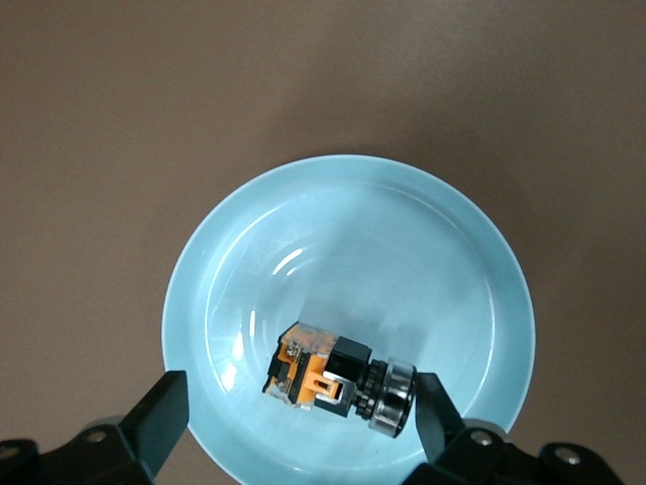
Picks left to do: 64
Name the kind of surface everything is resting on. A plain brown surface
Of point (94, 443) and the light blue plate located at (349, 167), which one is farther from the camera? The light blue plate located at (349, 167) is further.
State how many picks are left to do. 64 picks
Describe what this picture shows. A small orange and black component with a silvery metal ring sits in a round light blue dish, with two black gripper fingers at the bottom of the view.
